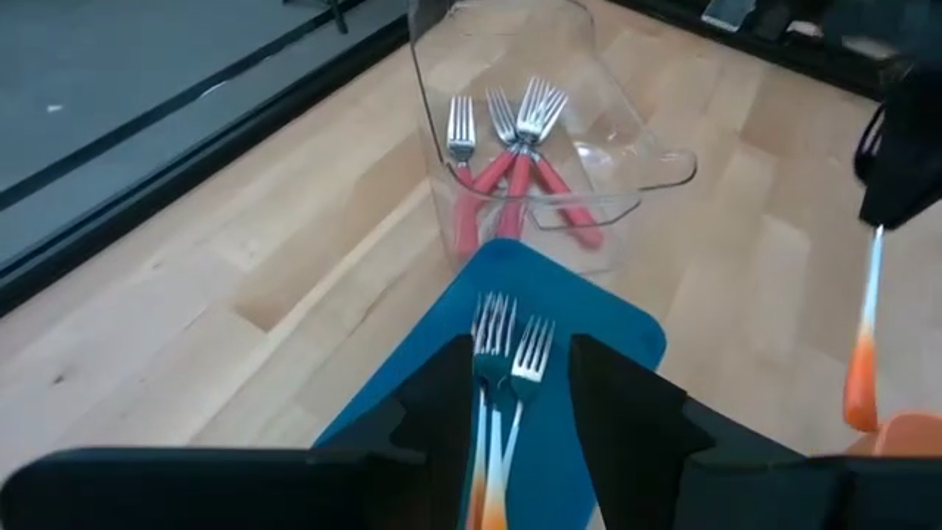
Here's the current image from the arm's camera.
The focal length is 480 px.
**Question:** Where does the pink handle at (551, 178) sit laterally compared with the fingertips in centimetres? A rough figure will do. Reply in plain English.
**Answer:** About 6 centimeters right, I think.

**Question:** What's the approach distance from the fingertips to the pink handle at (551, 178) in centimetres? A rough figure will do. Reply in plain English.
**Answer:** The pink handle at (551, 178): 33 centimeters.

